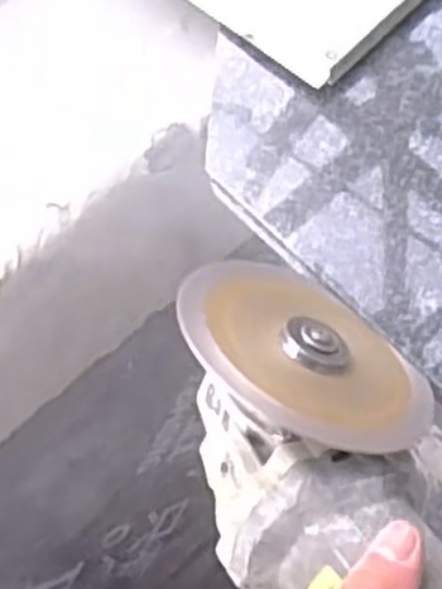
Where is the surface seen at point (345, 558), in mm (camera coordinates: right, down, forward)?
(43, 92, 310)

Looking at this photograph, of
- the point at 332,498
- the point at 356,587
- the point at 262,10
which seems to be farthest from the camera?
the point at 262,10

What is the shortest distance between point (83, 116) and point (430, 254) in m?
0.195

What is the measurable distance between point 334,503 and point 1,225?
9.19 inches

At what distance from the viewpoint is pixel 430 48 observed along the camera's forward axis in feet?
1.460

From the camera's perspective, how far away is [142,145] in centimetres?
47.7

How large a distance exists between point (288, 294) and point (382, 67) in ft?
0.464

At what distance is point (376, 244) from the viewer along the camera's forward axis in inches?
15.92

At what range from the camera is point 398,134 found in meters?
0.428

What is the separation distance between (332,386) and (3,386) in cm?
23.6

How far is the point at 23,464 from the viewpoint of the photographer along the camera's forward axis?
23.41 inches

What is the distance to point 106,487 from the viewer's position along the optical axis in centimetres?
68.9

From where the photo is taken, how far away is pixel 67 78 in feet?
1.638

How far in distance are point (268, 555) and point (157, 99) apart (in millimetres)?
256

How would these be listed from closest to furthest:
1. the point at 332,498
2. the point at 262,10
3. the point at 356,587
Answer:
the point at 356,587 < the point at 332,498 < the point at 262,10

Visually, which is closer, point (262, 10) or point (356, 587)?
point (356, 587)

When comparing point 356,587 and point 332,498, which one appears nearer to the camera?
point 356,587

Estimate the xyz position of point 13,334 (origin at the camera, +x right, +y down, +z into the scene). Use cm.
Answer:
(-10.6, 2.2, 49.0)

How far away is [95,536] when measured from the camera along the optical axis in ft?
2.462

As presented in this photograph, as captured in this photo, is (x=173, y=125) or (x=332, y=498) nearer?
(x=332, y=498)

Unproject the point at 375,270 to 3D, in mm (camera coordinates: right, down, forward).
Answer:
(68, -11, 398)

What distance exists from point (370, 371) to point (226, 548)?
0.293 ft

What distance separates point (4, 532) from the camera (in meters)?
0.638
